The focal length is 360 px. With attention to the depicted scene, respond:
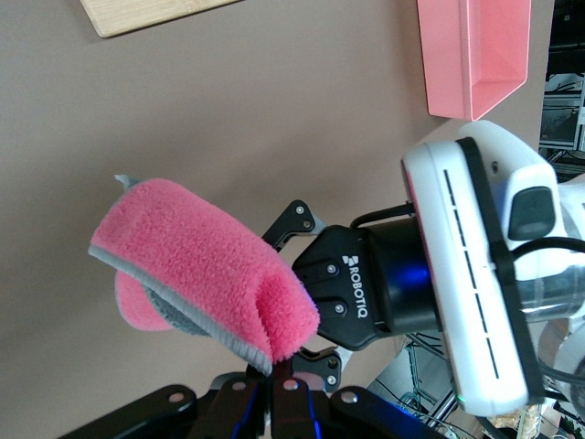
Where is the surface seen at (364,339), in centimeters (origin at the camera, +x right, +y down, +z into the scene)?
(3.7, 6.3, 19.1)

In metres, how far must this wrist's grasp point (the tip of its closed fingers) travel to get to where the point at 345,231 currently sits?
0.079

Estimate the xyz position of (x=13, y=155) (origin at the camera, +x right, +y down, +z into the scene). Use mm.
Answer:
(-286, -69, 356)

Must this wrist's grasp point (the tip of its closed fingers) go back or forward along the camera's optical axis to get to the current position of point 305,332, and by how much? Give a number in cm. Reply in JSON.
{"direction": "back", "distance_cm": 2.5}

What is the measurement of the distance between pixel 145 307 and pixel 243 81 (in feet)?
1.308

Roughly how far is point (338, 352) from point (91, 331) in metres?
0.370

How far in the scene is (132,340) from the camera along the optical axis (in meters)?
0.487

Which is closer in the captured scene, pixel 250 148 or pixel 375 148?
pixel 250 148

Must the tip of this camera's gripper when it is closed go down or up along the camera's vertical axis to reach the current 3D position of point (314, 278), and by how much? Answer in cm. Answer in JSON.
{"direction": "up", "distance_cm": 3.2}

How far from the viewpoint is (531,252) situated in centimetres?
18.4

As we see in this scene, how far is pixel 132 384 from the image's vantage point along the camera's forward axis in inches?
19.79

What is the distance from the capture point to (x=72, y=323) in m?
0.432

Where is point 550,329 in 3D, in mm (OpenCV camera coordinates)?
(187, 78, 258)

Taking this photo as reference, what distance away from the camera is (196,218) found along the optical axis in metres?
0.144

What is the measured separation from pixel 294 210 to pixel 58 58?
0.317m

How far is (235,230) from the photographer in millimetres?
146

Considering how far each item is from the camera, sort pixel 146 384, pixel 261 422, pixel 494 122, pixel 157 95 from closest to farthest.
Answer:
pixel 261 422
pixel 157 95
pixel 146 384
pixel 494 122

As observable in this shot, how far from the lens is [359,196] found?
708 mm

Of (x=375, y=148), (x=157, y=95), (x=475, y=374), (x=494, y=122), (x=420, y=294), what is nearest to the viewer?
(x=475, y=374)

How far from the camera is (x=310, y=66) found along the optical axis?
0.555m

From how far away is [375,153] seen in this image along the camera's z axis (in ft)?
2.311

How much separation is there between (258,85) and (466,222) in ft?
1.346

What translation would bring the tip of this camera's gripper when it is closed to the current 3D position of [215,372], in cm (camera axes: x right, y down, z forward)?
(-12.4, 18.9, 42.9)

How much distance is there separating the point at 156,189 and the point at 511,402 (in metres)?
0.187

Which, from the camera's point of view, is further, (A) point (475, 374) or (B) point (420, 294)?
(B) point (420, 294)

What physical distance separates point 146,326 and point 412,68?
713 millimetres

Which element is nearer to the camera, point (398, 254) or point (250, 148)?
point (398, 254)
